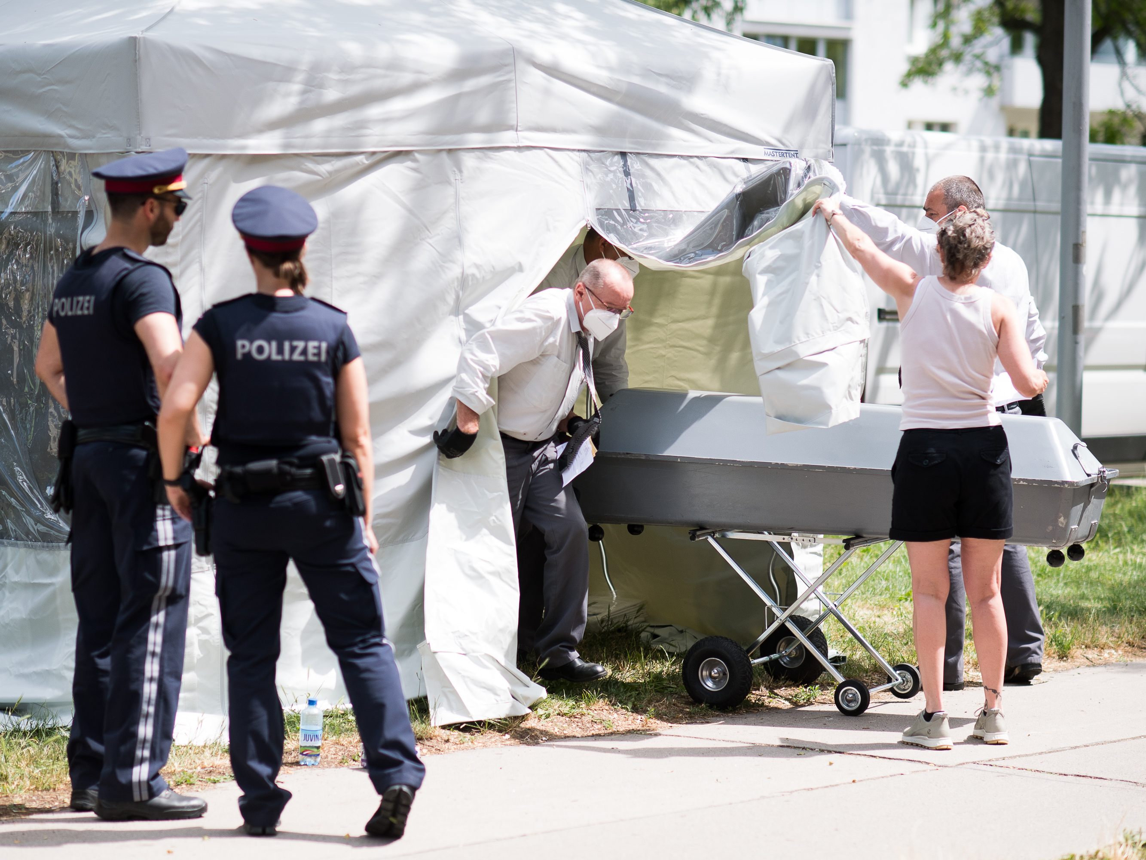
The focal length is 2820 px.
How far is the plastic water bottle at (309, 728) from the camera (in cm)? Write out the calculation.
Edges: (312, 698), (309, 766)
Actual size ~ 23.3 cm
Size in pixels = sqrt((312 - 309)**2 + (766 - 698)**2) = 68 px
Distance = focal length * actual size / size in pixels = 2820 * 23.3 / 68 = 966.3 cm
